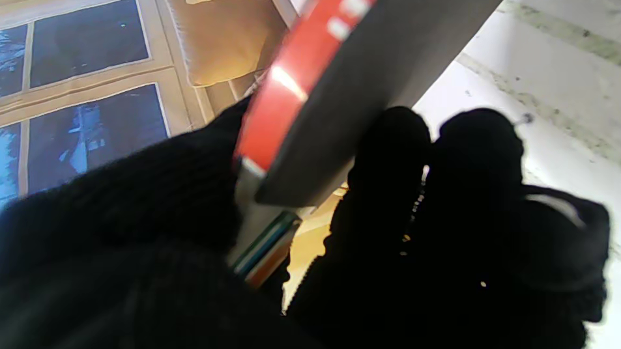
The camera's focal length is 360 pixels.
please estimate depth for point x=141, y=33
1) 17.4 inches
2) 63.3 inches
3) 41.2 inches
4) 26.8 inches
4
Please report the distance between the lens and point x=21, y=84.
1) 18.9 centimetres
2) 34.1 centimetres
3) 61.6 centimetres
3
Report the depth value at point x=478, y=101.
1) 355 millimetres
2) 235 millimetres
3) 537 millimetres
2
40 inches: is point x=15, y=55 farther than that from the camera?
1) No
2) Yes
1
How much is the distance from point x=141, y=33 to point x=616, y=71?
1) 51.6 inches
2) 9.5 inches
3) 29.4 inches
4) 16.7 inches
3
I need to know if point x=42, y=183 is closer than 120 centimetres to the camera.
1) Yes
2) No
1
